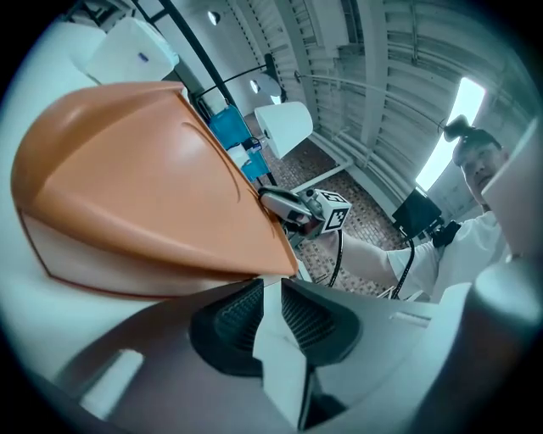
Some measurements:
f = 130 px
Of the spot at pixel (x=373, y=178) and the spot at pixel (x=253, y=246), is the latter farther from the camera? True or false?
False
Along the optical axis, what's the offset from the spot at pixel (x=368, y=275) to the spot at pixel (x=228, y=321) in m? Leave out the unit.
-0.236
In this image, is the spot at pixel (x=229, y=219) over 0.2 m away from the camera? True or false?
False
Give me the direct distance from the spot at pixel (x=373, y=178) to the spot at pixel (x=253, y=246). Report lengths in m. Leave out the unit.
2.804
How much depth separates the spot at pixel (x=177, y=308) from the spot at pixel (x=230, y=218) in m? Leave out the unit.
0.052
